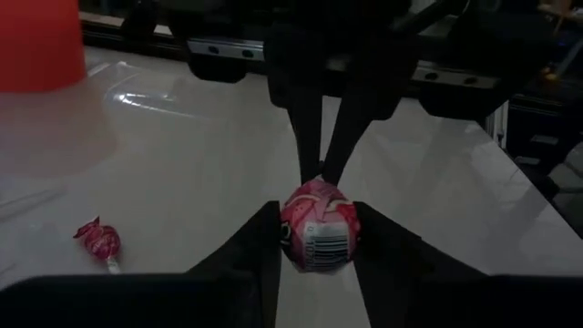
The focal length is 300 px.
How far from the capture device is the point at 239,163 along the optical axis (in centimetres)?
29.7

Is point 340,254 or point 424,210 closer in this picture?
point 340,254

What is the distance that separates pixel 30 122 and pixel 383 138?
395mm

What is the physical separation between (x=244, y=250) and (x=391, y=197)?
0.816ft

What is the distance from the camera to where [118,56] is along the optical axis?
0.463 metres

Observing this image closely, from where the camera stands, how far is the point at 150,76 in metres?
0.425

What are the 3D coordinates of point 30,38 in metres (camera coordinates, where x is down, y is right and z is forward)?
(-0.137, -0.282, 0.313)

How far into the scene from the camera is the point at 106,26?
48.0 cm

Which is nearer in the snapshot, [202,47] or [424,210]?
[202,47]

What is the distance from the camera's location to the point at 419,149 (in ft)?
1.233

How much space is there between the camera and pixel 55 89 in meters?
0.353

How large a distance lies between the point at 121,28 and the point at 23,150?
30.6cm

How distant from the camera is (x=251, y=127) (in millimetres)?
356

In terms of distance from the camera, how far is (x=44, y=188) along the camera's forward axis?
0.767 feet

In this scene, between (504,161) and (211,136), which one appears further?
(504,161)

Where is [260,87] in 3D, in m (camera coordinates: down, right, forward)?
(-0.120, -0.051, 0.449)

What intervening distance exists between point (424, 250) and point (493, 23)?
0.396ft

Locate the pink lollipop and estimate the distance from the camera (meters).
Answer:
(319, 221), 0.085 meters
